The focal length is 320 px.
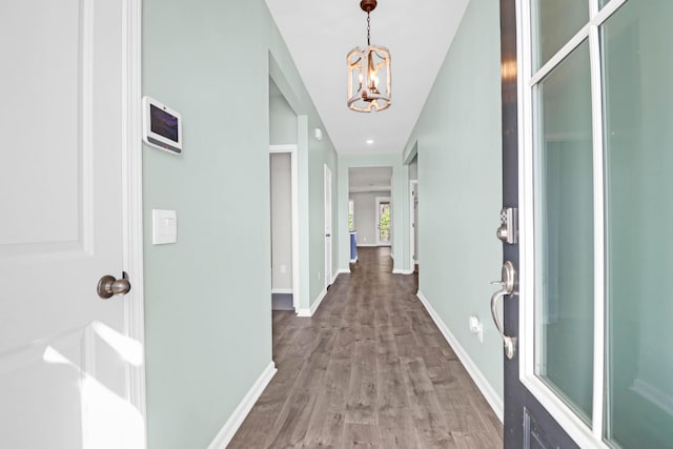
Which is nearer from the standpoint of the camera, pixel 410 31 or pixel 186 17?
pixel 186 17

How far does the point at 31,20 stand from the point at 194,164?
2.09ft

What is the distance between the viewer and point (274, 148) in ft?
12.1

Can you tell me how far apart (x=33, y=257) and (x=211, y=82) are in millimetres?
1028

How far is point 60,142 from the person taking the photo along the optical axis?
0.72 meters

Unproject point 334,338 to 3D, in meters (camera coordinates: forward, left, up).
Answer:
(2.93, 0.01, -1.05)

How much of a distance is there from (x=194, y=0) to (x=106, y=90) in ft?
2.30

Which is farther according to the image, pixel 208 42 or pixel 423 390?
pixel 423 390

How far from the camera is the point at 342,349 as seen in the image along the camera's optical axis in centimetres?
265

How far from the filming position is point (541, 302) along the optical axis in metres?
0.75

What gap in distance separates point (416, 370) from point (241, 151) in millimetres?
1884

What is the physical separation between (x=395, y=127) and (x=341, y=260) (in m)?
3.18

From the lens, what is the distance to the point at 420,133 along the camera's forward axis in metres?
4.29

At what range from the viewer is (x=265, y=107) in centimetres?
215

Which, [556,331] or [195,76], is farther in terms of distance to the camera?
[195,76]

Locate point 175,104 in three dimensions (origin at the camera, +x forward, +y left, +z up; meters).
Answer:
(1.14, 0.58, 0.43)

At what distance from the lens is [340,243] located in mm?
6996

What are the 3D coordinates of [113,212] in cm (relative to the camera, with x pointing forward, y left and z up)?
(86, 61, 3)

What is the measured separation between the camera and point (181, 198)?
3.87ft

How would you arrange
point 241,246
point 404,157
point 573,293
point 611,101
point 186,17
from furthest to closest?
1. point 404,157
2. point 241,246
3. point 186,17
4. point 573,293
5. point 611,101

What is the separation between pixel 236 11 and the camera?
5.51 feet

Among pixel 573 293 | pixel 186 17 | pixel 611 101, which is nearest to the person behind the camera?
pixel 611 101

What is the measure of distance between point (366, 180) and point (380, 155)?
311cm
